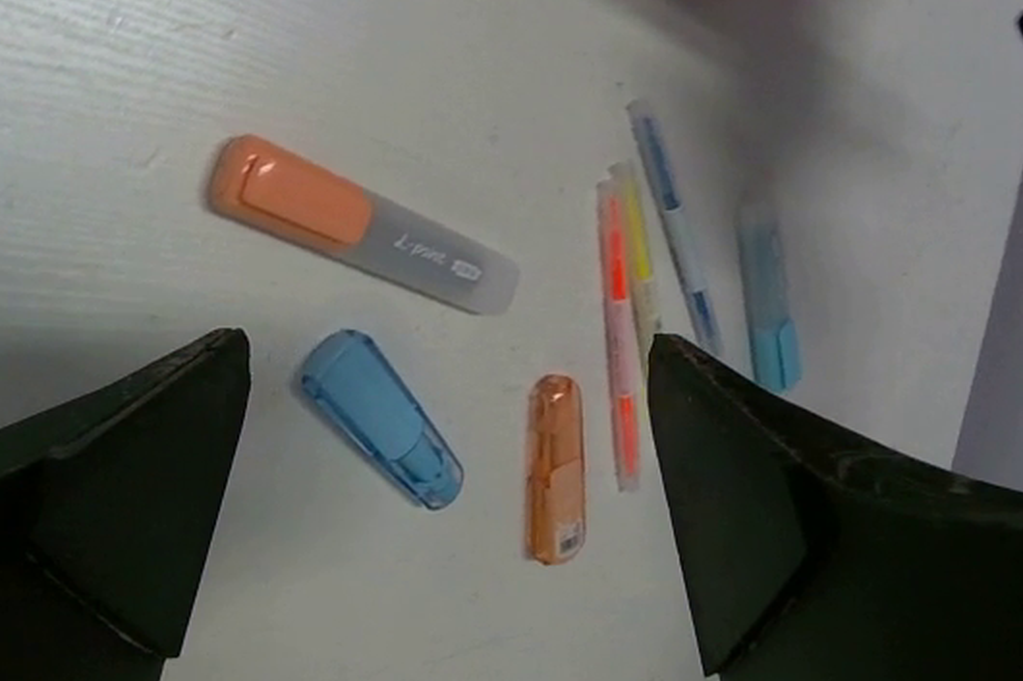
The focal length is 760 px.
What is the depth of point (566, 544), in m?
0.329
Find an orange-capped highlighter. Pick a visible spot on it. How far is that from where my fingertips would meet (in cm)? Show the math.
Where the fingertips would meet: pixel (444, 349), depth ~ 14.9 cm
Orange-capped highlighter: pixel (350, 222), depth ~ 23.3 cm
Forward = object depth - fingertip depth = 23.3 - 14.9 = 8.4 cm
Right of the fingertips ~ -3.2 cm
Down from the fingertips ~ -2.9 cm
Distance = sqrt(forward**2 + right**2 + down**2) = sqrt(8.4**2 + (-3.2)**2 + (-2.9)**2) = 9.4 cm
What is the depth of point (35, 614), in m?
0.079
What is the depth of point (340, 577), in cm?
27.5
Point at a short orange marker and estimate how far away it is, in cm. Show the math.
Location: (554, 471)
Edge pixels: (555, 375), (555, 564)
Span in the image = 564 - 375 = 189 px
Real span ~ 8.4 cm
Distance = focal length * real span / span in the image = 760 * 8.4 / 189 = 33.8 cm
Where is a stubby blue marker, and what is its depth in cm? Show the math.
Location: (379, 419)
Edge pixels: (354, 446), (415, 400)
Span in the image = sqrt((415 - 354)**2 + (446 - 400)**2) = 76 px
Real span ~ 2.6 cm
Distance = focal length * real span / span in the image = 760 * 2.6 / 76 = 26.0 cm
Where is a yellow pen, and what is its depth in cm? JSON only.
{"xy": [639, 257], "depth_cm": 33.7}
